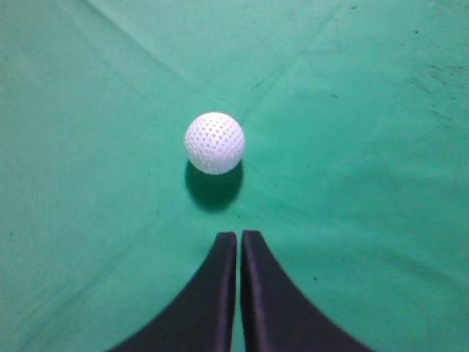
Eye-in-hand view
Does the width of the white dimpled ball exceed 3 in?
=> No
